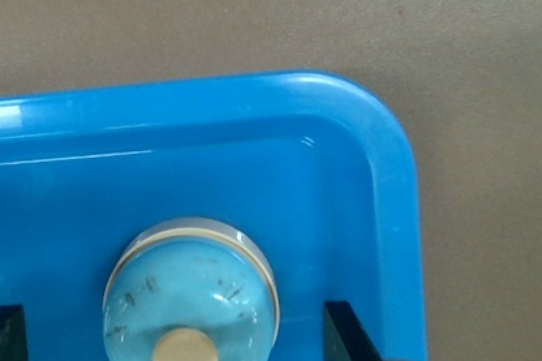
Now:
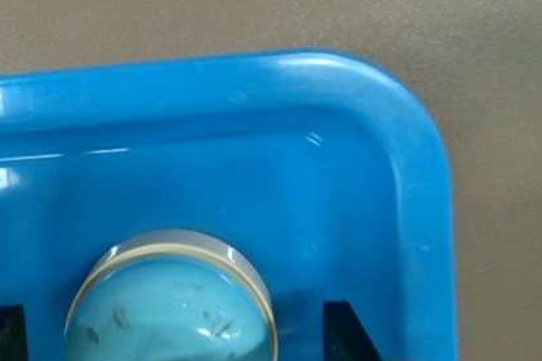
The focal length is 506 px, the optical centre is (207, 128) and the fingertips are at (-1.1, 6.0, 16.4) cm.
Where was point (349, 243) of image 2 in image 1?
[337, 231]
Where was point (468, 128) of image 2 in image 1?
[438, 132]
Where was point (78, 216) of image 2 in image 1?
[112, 207]
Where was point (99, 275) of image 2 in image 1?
[132, 253]
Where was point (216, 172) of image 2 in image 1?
[228, 170]
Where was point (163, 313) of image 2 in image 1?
[186, 281]
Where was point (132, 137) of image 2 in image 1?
[157, 141]
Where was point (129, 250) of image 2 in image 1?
[156, 234]
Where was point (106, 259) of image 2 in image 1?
[136, 242]
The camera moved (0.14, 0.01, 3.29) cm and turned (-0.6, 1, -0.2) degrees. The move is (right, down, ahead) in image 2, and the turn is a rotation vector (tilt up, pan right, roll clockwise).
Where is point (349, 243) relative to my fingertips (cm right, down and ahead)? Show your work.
In image 1: (337, 231)
Lens distortion: small
Corrected for the turn = (337, 231) rotated by (0.6, -1, 0.2) degrees = (327, 225)
Disparity in x = 327 - 349 = -22 px
Pixels from centre = 327 - 207 = 120 px
Depth = (focal length * move right - pixels from centre * move ahead) / disparity = (506 * 0.14 - 120 * 3.29) / (-22) = (70.84 - 394.8) / (-22) = -323.96 / (-22) = 14.7 cm
Right of the camera = (x - centre x) * depth / focal length = (349 - 207) * 14.7 / 506 = 4.1 cm
Down from the camera = (y - centre y) * depth / focal length = (243 - 128) * 14.7 / 506 = 3.3 cm
From the fingertips = (right, down, depth) - fingertips = (4.1, 3.3, 14.7) - (-1.1, 6.0, 16.4) = (5.2, -2.7, -1.7) cm
Between the fingers? no
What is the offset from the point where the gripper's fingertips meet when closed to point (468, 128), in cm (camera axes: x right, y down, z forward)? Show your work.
In image 1: (438, 132)
Lens distortion: small
Corrected for the turn = (438, 132) rotated by (0.6, -1, 0.2) degrees = (427, 127)
Disparity in x = 427 - 468 = -41 px
Pixels from centre = 427 - 207 = 220 px
Depth = (focal length * move right - pixels from centre * move ahead) / disparity = (506 * 0.14 - 220 * 3.29) / (-41) = (70.84 - 723.8) / (-41) = -652.96 / (-41) = 15.9 cm
Right of the camera = (x - centre x) * depth / focal length = (468 - 207) * 15.9 / 506 = 8.2 cm
Down from the camera = (y - centre y) * depth / focal length = (128 - 128) * 15.9 / 506 = 0.0 cm
From the fingertips = (right, down, depth) - fingertips = (8.2, 0.0, 15.9) - (-1.1, 6.0, 16.4) = (9.3, -6.0, -0.5) cm
Between the fingers? no
